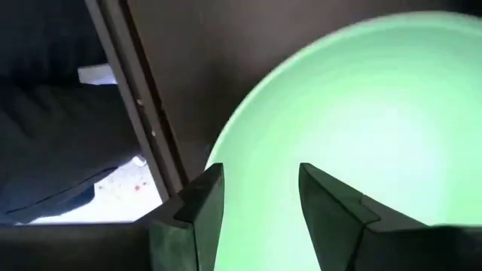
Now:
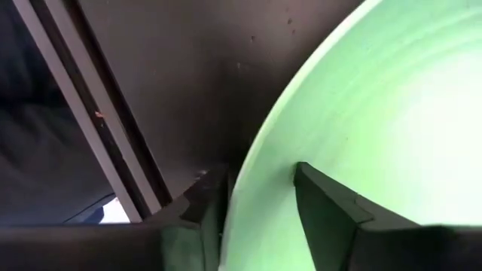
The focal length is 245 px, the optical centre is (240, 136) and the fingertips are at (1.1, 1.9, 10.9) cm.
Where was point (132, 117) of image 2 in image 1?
[163, 108]
